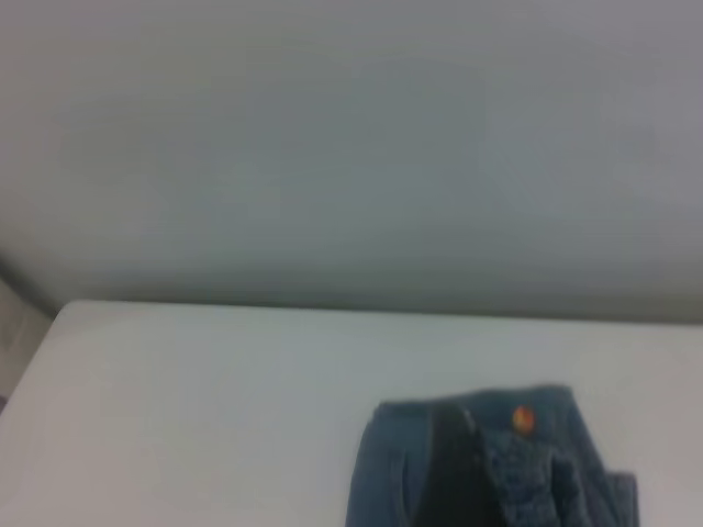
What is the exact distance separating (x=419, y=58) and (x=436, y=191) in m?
0.173

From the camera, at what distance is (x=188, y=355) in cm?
88.5

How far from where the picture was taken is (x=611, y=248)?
75.0 centimetres

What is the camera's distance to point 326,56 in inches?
23.58

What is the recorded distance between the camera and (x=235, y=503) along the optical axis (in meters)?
0.736

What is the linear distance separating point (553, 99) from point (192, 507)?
0.565m

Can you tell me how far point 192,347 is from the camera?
89.3cm

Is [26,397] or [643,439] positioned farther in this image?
[26,397]

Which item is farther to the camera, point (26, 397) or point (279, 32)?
point (26, 397)

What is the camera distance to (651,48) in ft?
1.780

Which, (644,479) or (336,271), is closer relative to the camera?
(644,479)

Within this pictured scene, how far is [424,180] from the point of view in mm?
711

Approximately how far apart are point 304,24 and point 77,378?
58.6cm

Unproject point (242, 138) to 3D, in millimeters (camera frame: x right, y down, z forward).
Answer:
(-108, -136, 704)

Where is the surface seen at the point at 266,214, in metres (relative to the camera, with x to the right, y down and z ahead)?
(-0.095, -0.065, 0.807)

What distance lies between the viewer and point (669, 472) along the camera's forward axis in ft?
2.042

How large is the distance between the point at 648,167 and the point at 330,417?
1.411 ft

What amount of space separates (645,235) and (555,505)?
0.307m

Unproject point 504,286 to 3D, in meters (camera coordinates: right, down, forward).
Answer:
(0.200, 0.023, 0.839)

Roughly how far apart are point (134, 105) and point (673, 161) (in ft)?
1.744

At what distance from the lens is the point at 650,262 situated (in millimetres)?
760
